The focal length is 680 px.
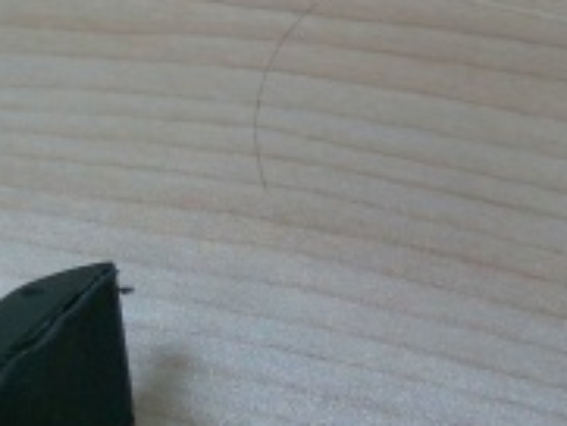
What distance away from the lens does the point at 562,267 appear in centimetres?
9.9

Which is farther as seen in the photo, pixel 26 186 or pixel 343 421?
pixel 26 186

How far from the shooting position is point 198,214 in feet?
0.37

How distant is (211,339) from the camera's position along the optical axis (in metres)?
0.10

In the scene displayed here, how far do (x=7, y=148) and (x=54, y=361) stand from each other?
2.42 inches

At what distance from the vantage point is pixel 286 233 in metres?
0.11

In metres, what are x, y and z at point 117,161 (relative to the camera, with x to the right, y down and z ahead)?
(-0.027, -0.008, 0.120)

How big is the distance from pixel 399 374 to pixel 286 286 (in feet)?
0.07

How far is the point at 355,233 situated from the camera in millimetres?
107

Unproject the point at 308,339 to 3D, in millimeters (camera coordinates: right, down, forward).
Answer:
(4, 19, 99)

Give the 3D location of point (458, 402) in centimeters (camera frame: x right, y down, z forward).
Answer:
(2.5, 2.7, 9.2)

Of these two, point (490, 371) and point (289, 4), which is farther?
point (289, 4)

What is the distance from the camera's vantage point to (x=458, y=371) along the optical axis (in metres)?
0.09

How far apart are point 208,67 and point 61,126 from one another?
0.03 metres

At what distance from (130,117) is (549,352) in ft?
0.26

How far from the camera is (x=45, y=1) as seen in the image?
141 mm

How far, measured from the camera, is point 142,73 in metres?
0.13

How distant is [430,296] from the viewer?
0.10 metres

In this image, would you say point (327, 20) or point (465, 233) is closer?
point (465, 233)

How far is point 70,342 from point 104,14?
0.08 meters

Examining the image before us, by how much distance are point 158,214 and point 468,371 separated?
5.5 cm
